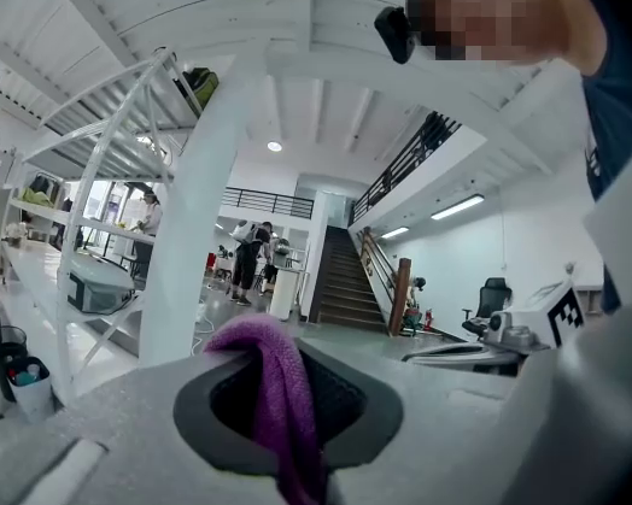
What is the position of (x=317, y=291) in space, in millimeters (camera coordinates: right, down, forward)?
(34, 597, 2784)

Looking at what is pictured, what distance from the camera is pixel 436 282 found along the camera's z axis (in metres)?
3.687

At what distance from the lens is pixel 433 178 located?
2401 millimetres

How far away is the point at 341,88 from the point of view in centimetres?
409.4

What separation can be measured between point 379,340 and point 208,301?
2515 mm

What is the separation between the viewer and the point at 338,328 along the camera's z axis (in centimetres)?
261.9

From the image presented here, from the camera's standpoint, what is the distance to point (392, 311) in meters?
2.916

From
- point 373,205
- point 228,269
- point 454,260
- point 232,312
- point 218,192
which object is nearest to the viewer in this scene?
point 218,192

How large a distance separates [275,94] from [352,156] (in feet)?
12.388

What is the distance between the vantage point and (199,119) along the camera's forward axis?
2.686 feet

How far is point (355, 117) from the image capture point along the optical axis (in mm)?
5123

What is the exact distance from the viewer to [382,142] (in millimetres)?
5971

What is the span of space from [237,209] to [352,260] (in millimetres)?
4617

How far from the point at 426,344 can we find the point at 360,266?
2.393 metres

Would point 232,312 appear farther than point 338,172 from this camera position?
No

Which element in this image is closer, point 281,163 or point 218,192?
point 218,192

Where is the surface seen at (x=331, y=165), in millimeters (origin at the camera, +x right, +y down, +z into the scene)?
(653, -3406, 6786)
